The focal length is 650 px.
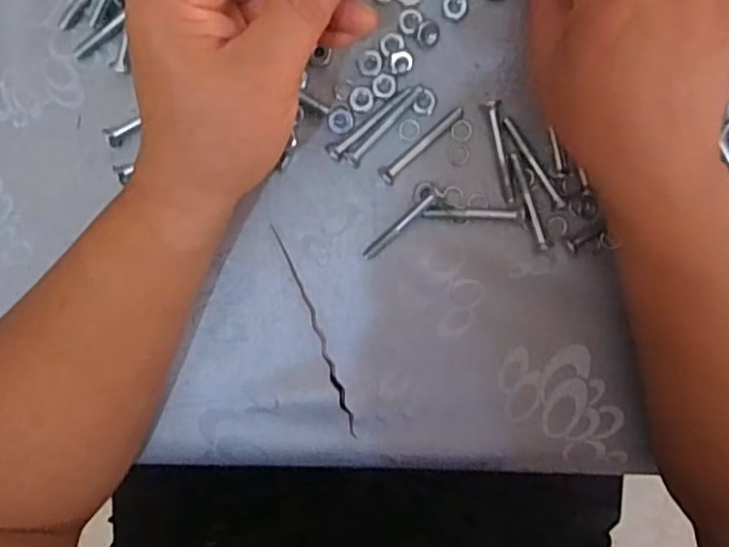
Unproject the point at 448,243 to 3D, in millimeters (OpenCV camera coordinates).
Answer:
(47, -16, 360)

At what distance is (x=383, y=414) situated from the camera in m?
0.369

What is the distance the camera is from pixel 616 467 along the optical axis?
37.1cm

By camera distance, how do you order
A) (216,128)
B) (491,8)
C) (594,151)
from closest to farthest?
(216,128) → (594,151) → (491,8)

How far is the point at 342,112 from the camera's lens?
0.349 metres

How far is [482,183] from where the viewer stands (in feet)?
1.164

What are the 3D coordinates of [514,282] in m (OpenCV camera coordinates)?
(0.084, 0.005, 0.361)

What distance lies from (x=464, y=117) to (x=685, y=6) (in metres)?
0.117

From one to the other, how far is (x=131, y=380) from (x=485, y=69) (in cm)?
24.4

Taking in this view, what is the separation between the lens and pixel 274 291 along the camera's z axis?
364 millimetres

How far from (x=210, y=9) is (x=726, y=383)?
0.277 m

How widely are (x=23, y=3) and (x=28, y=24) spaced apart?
0.036ft

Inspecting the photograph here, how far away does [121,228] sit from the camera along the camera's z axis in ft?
0.935

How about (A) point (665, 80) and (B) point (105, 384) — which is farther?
(B) point (105, 384)

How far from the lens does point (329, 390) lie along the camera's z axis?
366 millimetres

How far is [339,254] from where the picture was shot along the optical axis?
1.186 ft

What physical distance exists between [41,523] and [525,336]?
264mm

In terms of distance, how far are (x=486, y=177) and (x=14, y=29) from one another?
268 mm

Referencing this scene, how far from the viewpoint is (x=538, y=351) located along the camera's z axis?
36.7 cm

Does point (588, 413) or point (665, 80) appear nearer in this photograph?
point (665, 80)

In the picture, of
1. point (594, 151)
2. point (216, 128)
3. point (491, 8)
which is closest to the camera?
point (216, 128)

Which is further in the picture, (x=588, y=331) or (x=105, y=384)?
(x=588, y=331)

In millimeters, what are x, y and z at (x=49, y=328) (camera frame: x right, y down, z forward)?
(-142, 25, 295)
